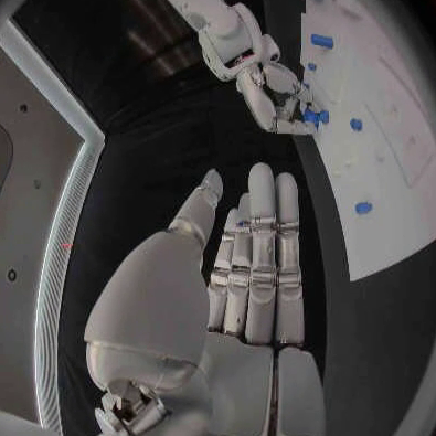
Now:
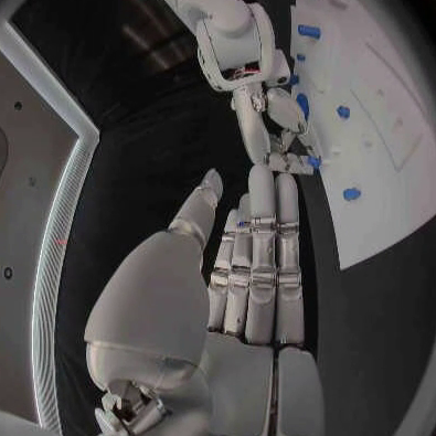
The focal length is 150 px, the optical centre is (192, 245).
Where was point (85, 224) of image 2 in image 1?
[90, 228]
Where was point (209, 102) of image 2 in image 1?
[213, 108]
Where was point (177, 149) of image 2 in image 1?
[183, 155]
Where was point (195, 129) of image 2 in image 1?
[201, 135]
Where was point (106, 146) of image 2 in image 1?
[112, 150]
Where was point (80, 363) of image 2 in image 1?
[82, 366]
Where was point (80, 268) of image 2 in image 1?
[84, 272]
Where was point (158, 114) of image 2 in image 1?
[164, 119]
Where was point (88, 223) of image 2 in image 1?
[93, 227]
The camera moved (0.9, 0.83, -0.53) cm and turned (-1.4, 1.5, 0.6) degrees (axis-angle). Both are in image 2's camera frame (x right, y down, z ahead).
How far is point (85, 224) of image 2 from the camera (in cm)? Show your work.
In image 1: (90, 228)
Lens distortion: too large to triangulate
Depth ≈ 96.6 cm
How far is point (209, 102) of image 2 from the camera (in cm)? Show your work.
In image 1: (213, 108)
Lens distortion: too large to triangulate
Depth ≈ 82.5 cm
